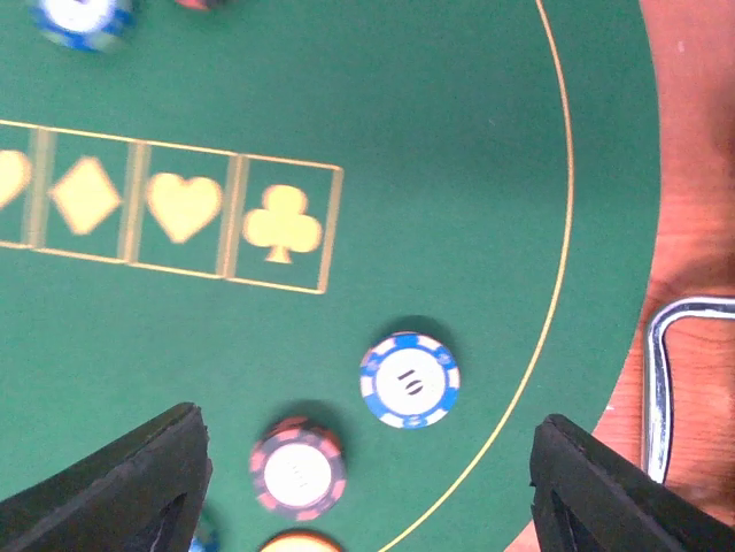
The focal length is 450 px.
For the blue-white chip at (409, 373), the width is 4.1 centimetres.
